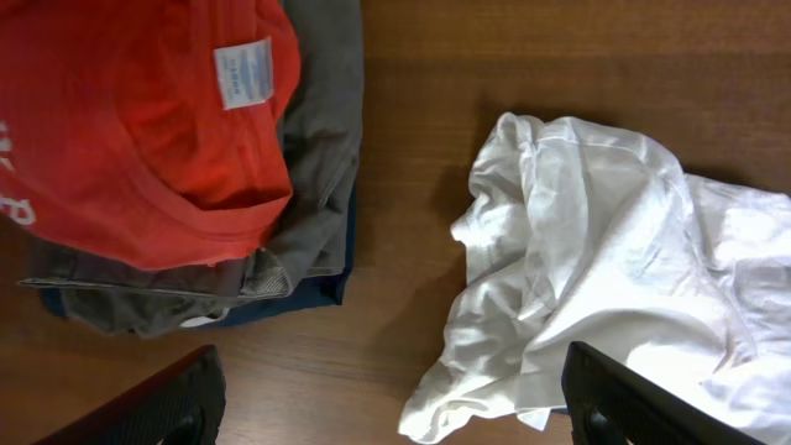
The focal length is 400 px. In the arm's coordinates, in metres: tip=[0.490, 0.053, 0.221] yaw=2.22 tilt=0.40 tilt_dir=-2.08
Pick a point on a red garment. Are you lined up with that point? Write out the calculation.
Red garment: at (143, 174)
Spot straight below the gripper: (443, 239)
Gap right in the picture ≈ -0.177 m
Gap up in the picture ≈ 0.048 m
Picture right, in the arm's axes = (cos(yaw), sin(yaw)) = (cos(2.22), sin(2.22)) = (-0.605, 0.797)
Picture up, in the arm's axes = (-sin(yaw), cos(yaw)) = (-0.797, -0.605)
Move = gap right · picture right + gap up · picture up = -0.177 · (-0.605, 0.797) + 0.048 · (-0.797, -0.605) = (0.069, -0.170) m
Goal = tip + move = (0.490, 0.053) + (0.069, -0.170) = (0.559, -0.117) m
Length of the move = √(0.069² + (-0.170)²) = 0.183 m
Lined up (within 0.02 m)? 0.183 ≥ 0.02, so no
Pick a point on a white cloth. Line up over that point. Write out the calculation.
White cloth: at (630, 252)
Spot straight below the gripper: (443, 239)
Gap right in the picture ≈ 0.120 m
Gap up in the picture ≈ 0.002 m
Picture right, in the arm's axes = (cos(yaw), sin(yaw)) = (cos(2.22), sin(2.22)) = (-0.605, 0.797)
Picture up, in the arm's axes = (-sin(yaw), cos(yaw)) = (-0.797, -0.605)
Move = gap right · picture right + gap up · picture up = 0.120 · (-0.605, 0.797) + 0.002 · (-0.797, -0.605) = (-0.074, 0.094) m
Goal = tip + move = (0.490, 0.053) + (-0.074, 0.094) = (0.416, 0.147) m
Length of the move = √((-0.074)² + 0.094²) = 0.120 m
Lined up to begin with (within 0.02 m)? 0.120 ≥ 0.02, so no
